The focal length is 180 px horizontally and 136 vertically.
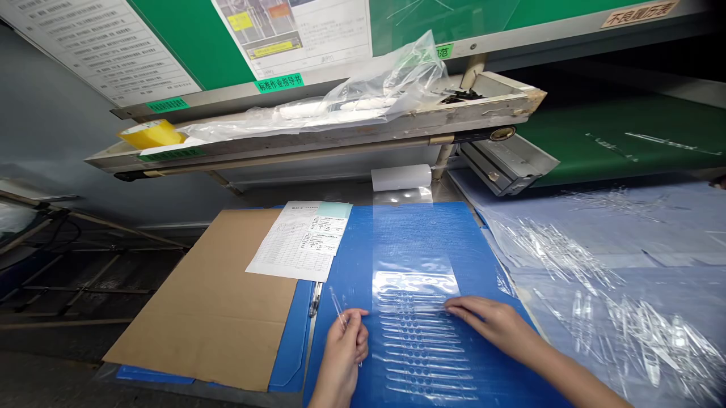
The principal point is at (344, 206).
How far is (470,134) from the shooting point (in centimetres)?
26.9

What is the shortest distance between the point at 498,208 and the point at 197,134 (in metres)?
0.648

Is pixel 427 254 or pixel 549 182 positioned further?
pixel 549 182

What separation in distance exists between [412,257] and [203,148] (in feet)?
1.640

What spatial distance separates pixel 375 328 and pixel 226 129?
494 millimetres

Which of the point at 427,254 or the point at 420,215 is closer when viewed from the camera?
the point at 427,254

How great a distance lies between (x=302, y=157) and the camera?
33.0 centimetres

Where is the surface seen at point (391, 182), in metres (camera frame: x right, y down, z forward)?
(0.133, -0.090, 0.509)

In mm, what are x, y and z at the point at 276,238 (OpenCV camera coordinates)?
(-191, 122, 498)

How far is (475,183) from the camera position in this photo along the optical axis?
530 mm

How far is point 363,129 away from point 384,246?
333 mm

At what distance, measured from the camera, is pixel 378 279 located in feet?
1.237

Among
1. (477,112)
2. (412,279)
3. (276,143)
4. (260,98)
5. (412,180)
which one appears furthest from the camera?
(260,98)

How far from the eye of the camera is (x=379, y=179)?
513 mm

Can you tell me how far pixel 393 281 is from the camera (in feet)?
1.209

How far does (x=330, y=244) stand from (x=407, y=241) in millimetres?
192

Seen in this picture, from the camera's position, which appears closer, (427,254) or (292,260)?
(427,254)

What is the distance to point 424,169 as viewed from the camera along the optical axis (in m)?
0.502

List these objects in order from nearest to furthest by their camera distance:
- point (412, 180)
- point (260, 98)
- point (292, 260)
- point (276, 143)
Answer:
point (276, 143), point (292, 260), point (412, 180), point (260, 98)

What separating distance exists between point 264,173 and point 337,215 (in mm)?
391

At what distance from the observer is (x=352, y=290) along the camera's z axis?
14.59 inches

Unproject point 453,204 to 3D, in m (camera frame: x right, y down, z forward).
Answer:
(0.294, -0.005, 0.486)

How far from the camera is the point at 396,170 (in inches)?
20.00
